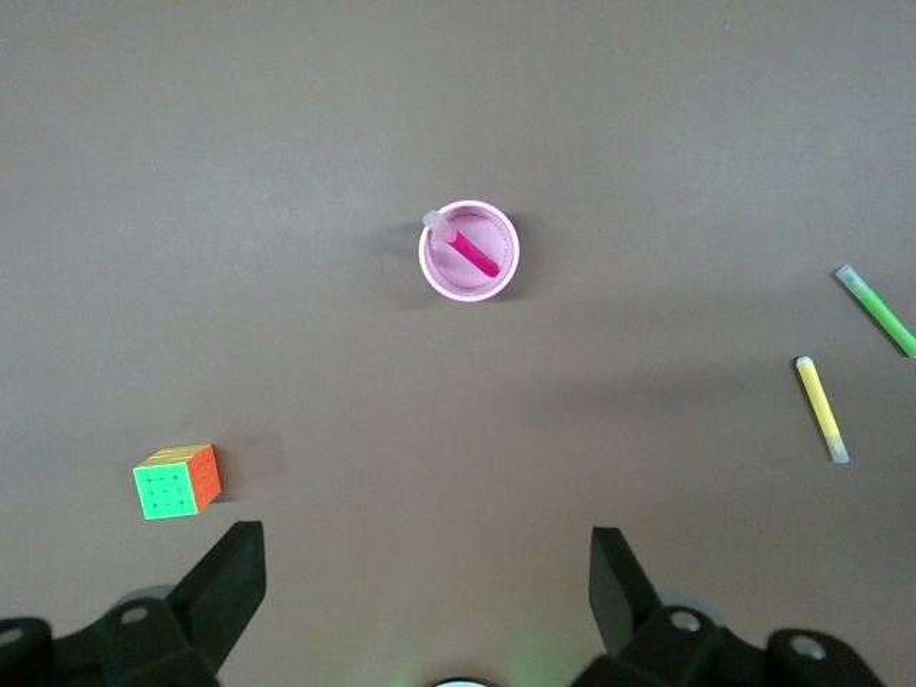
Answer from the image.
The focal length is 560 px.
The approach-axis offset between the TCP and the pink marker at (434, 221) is 33.3 cm.
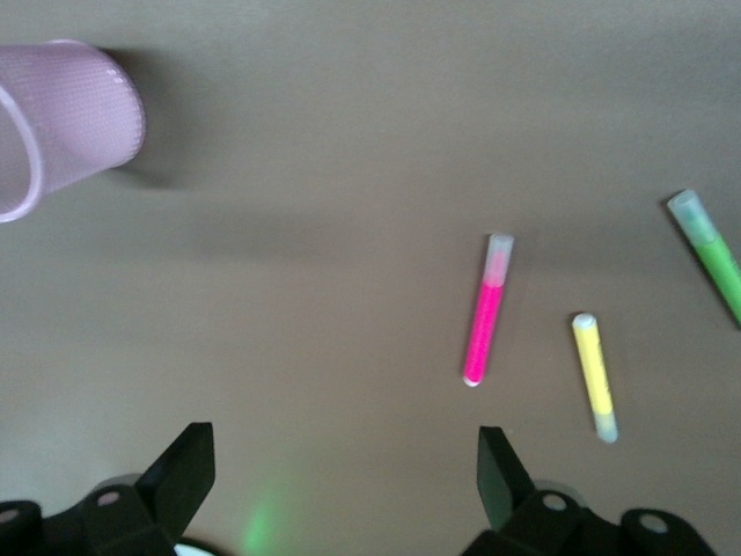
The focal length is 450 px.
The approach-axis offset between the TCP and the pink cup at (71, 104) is 9.1 cm.
